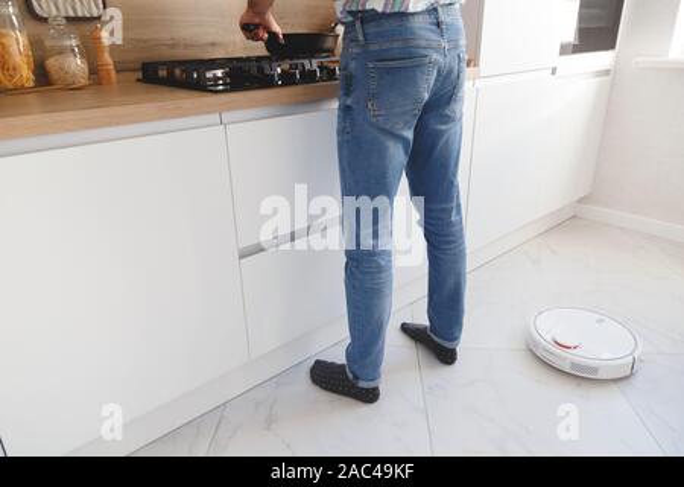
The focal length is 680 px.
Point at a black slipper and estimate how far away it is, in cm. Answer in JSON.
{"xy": [341, 382], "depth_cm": 201.5}
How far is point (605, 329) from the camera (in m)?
2.21
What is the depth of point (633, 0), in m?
2.91
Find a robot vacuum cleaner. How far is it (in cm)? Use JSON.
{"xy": [584, 343], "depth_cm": 214.5}
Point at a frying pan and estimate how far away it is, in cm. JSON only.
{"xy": [298, 43], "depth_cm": 203.6}
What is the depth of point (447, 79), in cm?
174.3
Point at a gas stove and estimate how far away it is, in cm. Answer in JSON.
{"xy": [240, 73], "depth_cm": 174.7}
